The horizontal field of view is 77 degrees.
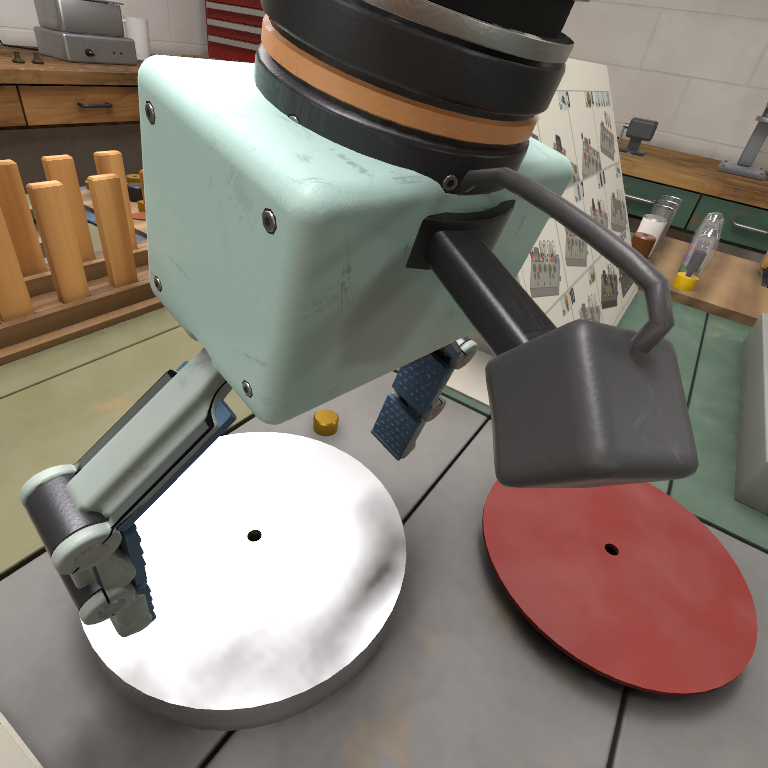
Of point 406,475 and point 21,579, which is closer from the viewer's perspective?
point 21,579

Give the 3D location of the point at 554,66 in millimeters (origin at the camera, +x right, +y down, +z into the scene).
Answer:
(32, -60, 91)

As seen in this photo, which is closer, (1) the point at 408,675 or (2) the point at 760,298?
(1) the point at 408,675

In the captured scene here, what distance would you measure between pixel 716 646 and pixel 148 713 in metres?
0.289

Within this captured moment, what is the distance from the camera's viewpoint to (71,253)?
0.424 metres

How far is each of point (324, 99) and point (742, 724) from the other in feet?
1.116

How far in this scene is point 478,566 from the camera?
304 mm

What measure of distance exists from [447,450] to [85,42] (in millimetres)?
2224

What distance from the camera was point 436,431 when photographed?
40.3 centimetres

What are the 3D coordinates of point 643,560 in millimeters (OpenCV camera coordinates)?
(162, 110, 301)

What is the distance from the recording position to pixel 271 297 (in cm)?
8.9

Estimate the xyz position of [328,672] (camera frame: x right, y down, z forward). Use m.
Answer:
(-0.025, 0.132, 0.221)

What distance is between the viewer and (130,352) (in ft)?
1.426

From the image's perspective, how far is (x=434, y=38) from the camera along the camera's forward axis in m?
0.077

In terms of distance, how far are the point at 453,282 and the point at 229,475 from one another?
0.822ft

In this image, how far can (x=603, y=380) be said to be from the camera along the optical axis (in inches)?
2.70

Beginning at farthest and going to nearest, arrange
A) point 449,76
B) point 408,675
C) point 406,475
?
point 406,475, point 408,675, point 449,76

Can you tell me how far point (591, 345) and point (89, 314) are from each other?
493mm

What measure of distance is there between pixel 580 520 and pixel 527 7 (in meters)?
0.304

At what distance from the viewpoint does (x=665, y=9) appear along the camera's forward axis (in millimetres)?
1912

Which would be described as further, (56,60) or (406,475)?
(56,60)

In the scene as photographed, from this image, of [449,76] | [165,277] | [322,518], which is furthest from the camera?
[322,518]

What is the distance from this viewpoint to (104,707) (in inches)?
8.59
